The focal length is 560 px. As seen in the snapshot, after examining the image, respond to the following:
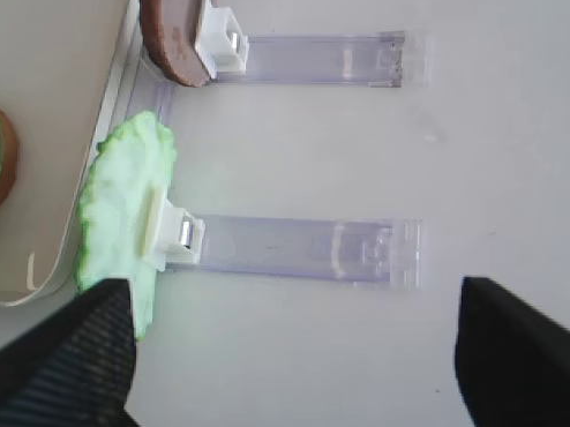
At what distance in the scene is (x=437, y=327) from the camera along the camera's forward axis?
297 mm

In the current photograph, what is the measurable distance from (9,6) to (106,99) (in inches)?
5.30

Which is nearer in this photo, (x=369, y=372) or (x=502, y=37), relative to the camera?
(x=369, y=372)

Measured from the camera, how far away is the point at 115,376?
0.368ft

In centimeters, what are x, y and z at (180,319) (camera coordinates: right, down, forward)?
(-6.0, 6.0, 32.6)

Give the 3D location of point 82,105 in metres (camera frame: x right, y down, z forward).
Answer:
(-0.137, -0.073, 0.385)

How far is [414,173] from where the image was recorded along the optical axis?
32.6 centimetres

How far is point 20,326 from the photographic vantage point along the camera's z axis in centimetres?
34.4

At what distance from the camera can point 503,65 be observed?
0.337 metres

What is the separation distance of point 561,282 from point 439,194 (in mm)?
77

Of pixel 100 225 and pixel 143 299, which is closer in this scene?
pixel 100 225

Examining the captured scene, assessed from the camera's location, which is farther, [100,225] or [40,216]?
[40,216]

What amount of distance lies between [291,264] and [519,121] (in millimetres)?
156

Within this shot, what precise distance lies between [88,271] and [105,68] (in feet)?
0.656

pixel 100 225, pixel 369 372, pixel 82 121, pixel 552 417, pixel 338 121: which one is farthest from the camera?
pixel 82 121

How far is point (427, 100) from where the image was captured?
338mm

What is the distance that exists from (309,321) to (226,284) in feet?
0.174

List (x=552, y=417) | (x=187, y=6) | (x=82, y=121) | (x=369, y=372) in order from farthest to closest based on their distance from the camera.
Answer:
(x=82, y=121) → (x=187, y=6) → (x=369, y=372) → (x=552, y=417)

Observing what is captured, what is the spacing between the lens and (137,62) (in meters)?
0.387

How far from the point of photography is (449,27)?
0.352 m

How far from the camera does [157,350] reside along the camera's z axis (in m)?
0.323

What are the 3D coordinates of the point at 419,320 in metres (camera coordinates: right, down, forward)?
(0.071, 0.057, 0.300)

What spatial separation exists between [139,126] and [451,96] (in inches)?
7.25
